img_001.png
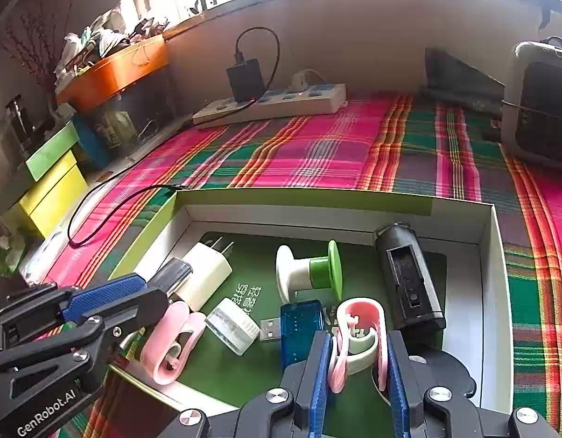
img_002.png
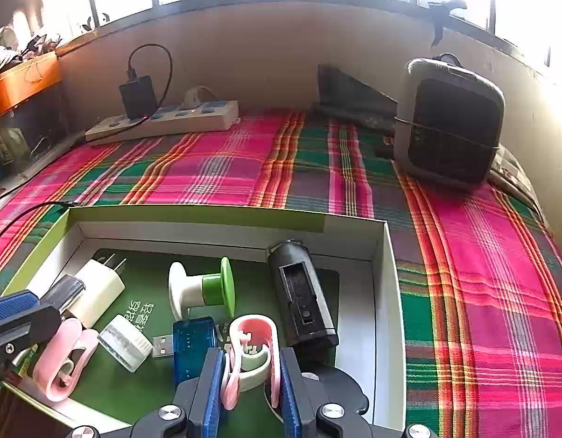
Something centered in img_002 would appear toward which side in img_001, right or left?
right
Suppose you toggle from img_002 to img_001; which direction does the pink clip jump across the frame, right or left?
right
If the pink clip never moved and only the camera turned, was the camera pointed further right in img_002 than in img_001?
yes
